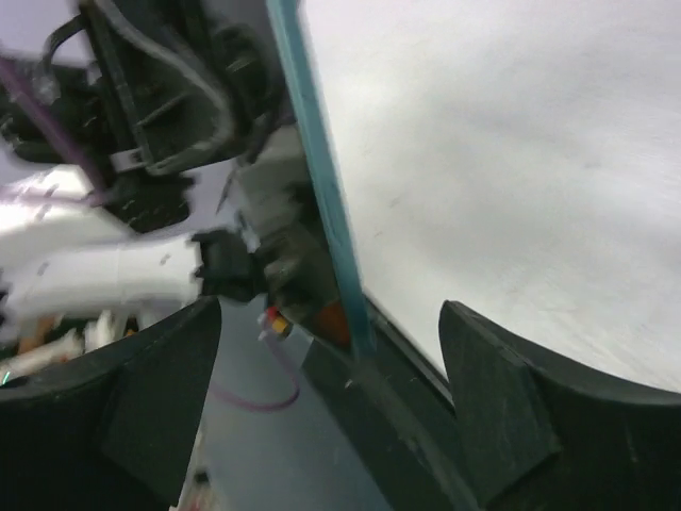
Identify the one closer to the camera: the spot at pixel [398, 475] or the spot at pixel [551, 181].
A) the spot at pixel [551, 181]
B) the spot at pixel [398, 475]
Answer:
A) the spot at pixel [551, 181]
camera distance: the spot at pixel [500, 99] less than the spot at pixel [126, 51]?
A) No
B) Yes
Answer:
A) No
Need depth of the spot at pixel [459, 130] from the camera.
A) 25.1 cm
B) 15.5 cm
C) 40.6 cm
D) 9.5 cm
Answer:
C) 40.6 cm
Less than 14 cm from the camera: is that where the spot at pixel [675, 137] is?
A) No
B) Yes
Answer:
A) No
